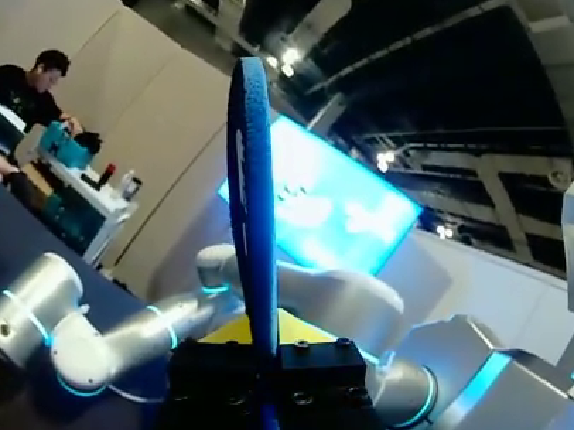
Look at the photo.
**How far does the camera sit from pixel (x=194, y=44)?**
Estimated at 5.56 metres.

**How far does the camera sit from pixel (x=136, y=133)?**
Roughly 2.02 metres.

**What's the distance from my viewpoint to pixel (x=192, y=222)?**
2.05 metres, roughly.

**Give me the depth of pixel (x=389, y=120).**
Estimated at 5.41 metres.

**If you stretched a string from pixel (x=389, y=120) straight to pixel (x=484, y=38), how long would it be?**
Around 2.85 metres.

